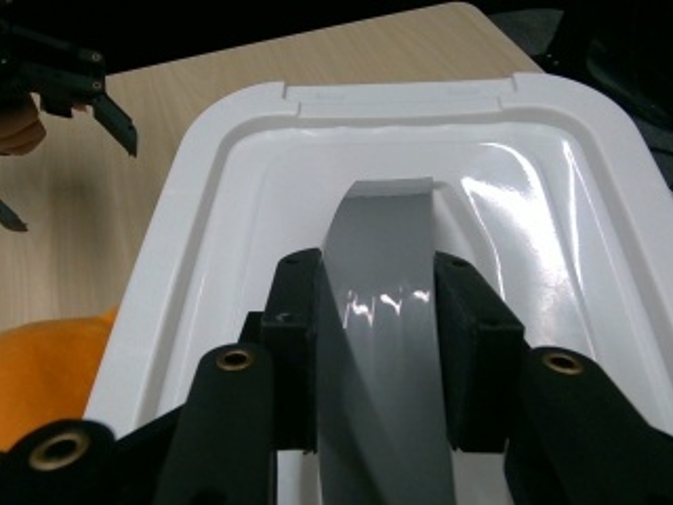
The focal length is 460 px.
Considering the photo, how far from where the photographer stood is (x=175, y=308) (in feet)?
0.446

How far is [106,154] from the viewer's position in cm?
43.4

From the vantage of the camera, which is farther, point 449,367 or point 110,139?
point 110,139

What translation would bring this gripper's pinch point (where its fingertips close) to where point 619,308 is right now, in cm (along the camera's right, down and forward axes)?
(7.6, 1.0, 2.2)

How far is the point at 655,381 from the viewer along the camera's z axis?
0.367 feet

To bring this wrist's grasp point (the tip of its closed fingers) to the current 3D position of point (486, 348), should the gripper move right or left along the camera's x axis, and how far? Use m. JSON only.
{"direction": "right", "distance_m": 0.017}

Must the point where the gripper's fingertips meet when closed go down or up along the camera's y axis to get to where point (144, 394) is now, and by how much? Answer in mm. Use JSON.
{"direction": "down", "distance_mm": 27}

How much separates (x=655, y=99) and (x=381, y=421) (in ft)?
6.033

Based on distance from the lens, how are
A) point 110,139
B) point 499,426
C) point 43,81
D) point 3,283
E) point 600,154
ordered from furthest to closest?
point 110,139, point 3,283, point 43,81, point 600,154, point 499,426

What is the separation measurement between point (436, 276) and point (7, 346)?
0.753 ft

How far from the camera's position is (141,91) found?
48.6 centimetres

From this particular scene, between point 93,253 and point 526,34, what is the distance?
6.208 ft

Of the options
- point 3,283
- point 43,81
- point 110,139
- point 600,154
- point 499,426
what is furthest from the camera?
point 110,139

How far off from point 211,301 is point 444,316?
0.089 metres

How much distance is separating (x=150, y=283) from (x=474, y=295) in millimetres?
99

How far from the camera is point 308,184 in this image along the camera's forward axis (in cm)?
17.9

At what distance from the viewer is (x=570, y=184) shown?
0.174 metres

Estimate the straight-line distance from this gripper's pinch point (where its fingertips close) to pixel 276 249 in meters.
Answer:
0.059

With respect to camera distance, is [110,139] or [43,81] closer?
[43,81]

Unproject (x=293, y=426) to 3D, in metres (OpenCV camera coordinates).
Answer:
(-0.007, 0.029, 0.075)

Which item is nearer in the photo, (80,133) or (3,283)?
(3,283)

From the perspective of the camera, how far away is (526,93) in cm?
18.9

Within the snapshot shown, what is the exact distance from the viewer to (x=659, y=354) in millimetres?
116

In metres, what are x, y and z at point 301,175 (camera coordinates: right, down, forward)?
(-0.014, -0.030, 0.181)

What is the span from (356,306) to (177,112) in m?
0.445

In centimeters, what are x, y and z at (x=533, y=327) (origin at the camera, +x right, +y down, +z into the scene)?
(6.0, 2.3, 14.0)

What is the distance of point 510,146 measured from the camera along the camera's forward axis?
0.610 feet
